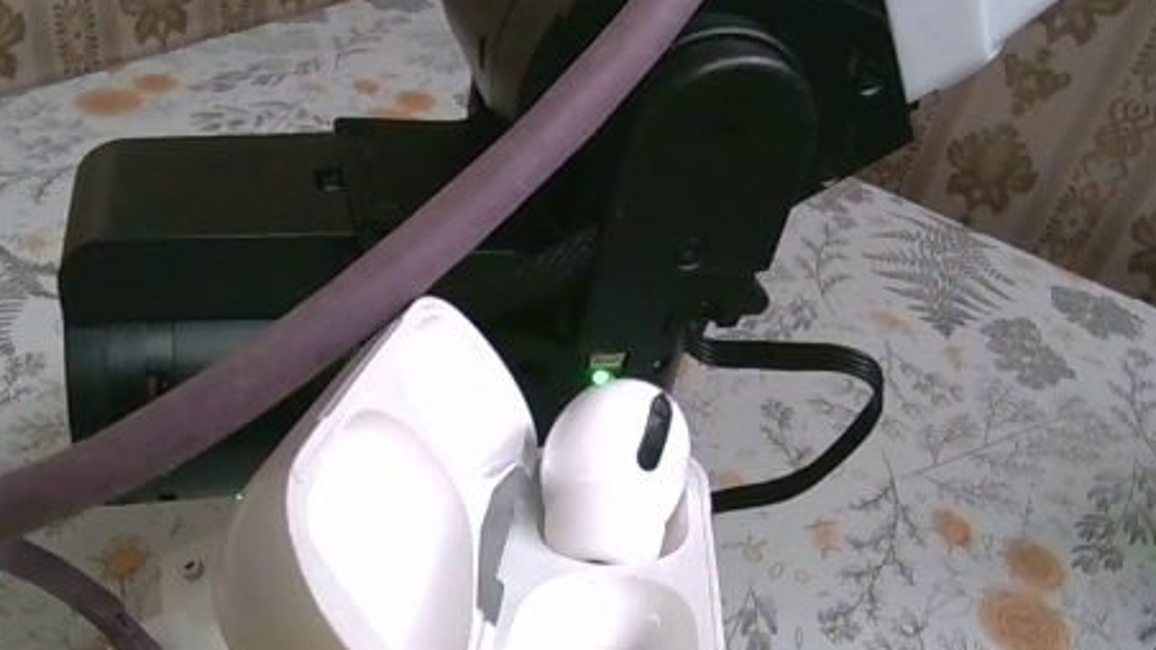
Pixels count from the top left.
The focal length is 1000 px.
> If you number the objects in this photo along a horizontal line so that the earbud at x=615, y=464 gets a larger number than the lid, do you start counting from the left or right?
left
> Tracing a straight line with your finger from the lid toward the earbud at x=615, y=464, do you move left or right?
right
